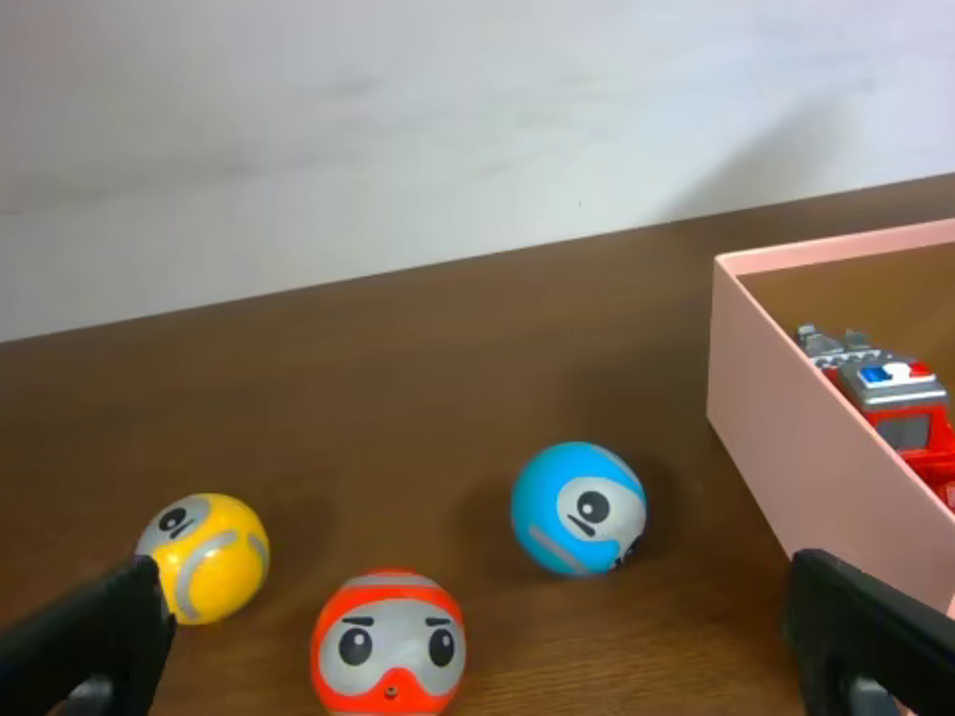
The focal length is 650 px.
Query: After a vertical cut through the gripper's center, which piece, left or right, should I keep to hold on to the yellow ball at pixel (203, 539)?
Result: left
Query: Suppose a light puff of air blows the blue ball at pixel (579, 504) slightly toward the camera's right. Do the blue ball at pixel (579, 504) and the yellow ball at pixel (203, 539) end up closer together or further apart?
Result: further apart
